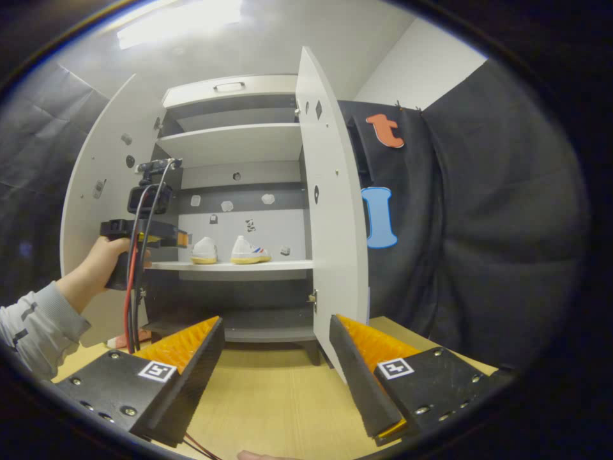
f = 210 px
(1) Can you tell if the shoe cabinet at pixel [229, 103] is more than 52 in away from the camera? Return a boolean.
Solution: false
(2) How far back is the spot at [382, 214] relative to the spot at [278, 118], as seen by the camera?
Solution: 8.2 in
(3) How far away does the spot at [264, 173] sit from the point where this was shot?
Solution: 30.6 in
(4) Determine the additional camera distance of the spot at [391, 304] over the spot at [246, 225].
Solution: 5.2 in
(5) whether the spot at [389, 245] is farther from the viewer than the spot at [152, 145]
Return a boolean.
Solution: true
